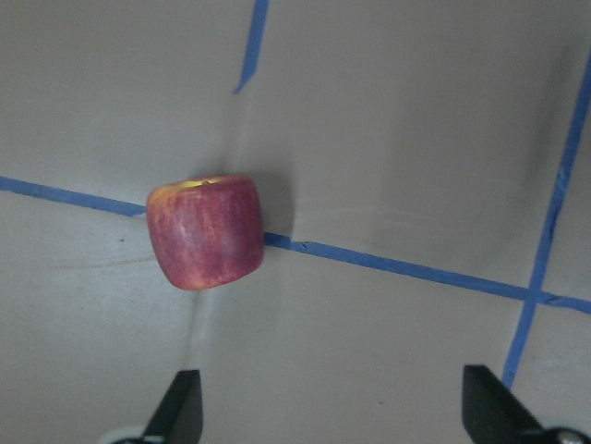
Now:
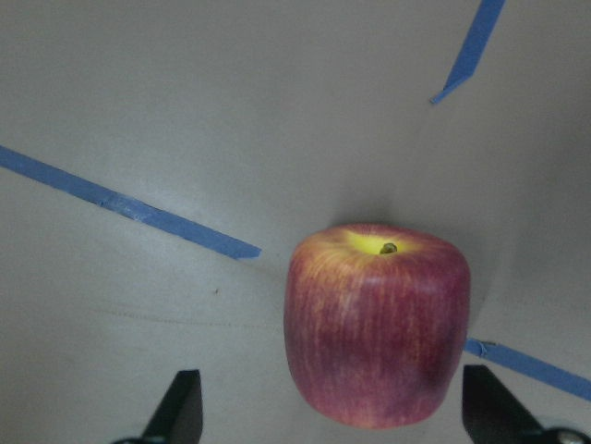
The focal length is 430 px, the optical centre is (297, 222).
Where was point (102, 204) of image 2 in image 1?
[34, 195]
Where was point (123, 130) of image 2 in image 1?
[40, 143]
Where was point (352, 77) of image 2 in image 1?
[181, 84]
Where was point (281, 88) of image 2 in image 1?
[137, 98]
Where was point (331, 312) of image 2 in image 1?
[162, 220]
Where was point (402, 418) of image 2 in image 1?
[219, 277]
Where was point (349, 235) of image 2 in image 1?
[186, 182]
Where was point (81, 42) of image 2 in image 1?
[3, 90]
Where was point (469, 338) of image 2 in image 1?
[292, 241]
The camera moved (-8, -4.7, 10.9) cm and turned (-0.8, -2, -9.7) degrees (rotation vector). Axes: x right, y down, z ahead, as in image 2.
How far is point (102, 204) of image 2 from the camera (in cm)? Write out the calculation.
Match in image 1: (34, 195)
Lens distortion: small
Corrected for the turn = (34, 195) rotated by (0.8, 2, 9.7) degrees = (62, 148)
Parallax in y = 148 - 204 = -56 px
Pixels from centre = 148 - 222 = -74 px
Depth = (focal length × move down - pixels from centre × move ahead) / parallax = (430 × (-4.7) - (-74) × 10.9) / (-56) = (-2021 - (-806.6)) / (-56) = -1214.4 / (-56) = 21.7 cm
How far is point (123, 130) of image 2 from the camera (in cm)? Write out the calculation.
Match in image 1: (40, 143)
Lens distortion: small
Corrected for the turn = (40, 143) rotated by (0.8, 2, 9.7) degrees = (76, 98)
Parallax in x = 76 - 123 = -47 px
Pixels from centre = 76 - 297 = -221 px
Depth = (focal length × move right - pixels from centre × move ahead) / parallax = (430 × (-8) - (-221) × 10.9) / (-47) = (-3440 - (-2408.9)) / (-47) = -1031.1 / (-47) = 21.9 cm
